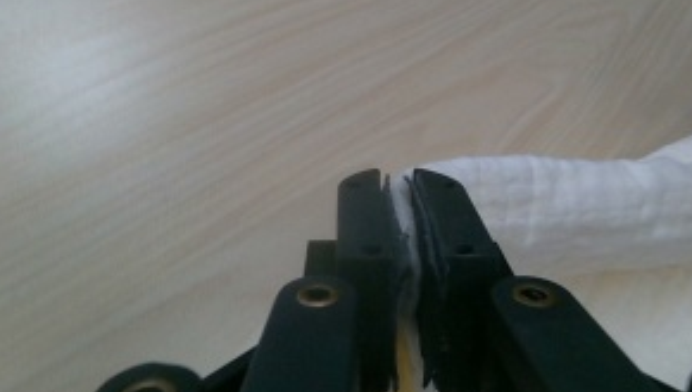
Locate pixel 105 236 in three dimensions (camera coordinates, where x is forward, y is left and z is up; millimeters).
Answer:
(179, 83, -14)

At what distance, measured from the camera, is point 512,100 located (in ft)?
0.868

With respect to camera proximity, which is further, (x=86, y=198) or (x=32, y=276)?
(x=86, y=198)

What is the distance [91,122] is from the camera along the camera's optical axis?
210mm

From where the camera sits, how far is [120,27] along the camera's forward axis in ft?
0.829

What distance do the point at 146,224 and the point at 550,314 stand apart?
15.2 centimetres

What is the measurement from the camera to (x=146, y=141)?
0.209 metres

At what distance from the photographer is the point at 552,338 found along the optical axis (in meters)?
0.063

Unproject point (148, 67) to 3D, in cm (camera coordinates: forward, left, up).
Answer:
(23.7, 9.1, 6.0)

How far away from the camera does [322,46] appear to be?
10.59 inches

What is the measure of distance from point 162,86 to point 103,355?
0.406 feet

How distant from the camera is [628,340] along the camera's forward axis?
0.605 feet

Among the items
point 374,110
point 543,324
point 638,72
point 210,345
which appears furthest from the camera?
point 638,72

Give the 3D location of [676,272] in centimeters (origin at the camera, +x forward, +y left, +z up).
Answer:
(20.7, -13.3, -3.0)

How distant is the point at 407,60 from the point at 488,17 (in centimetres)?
8.0

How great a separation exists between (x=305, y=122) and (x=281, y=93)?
0.85 inches

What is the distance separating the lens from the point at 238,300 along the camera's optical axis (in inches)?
6.76

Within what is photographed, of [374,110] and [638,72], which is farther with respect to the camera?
[638,72]

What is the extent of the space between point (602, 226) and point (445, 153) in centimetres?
7.4

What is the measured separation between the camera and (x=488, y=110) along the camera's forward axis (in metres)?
0.256

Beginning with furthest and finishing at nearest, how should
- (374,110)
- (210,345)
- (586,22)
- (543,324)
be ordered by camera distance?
(586,22) → (374,110) → (210,345) → (543,324)

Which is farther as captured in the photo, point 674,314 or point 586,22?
point 586,22

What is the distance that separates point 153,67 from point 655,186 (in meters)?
0.217
